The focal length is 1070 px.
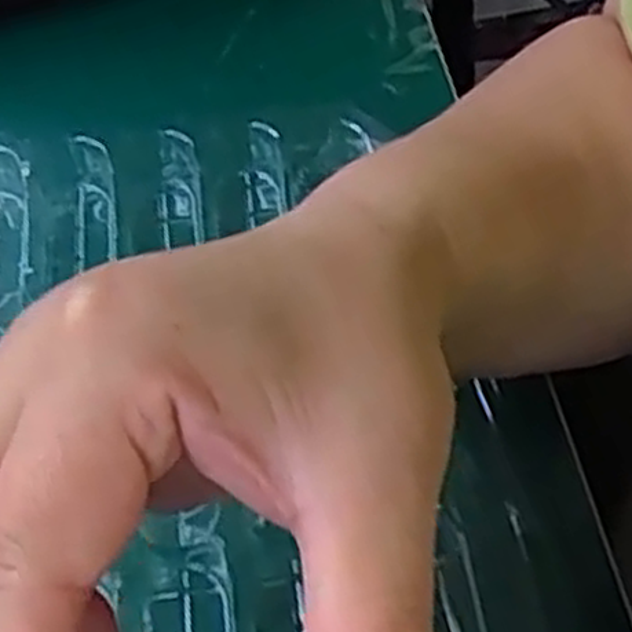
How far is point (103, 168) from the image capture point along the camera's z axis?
39.3 cm

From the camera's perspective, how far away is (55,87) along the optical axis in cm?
44.7

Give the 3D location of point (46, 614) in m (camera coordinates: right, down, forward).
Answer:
(-0.045, 0.050, 0.184)

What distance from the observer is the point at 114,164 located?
0.394 meters

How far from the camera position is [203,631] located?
307 mm

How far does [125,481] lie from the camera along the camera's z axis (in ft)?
0.612

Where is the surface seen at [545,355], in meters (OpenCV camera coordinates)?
(0.067, 0.011, 0.321)

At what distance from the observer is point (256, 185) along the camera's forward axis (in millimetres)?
404

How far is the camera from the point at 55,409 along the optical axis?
0.612 feet

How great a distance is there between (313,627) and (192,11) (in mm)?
345

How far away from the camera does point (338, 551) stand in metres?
0.196

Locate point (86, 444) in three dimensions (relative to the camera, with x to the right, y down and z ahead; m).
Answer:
(-0.039, 0.022, 0.184)

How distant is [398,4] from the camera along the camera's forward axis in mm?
465
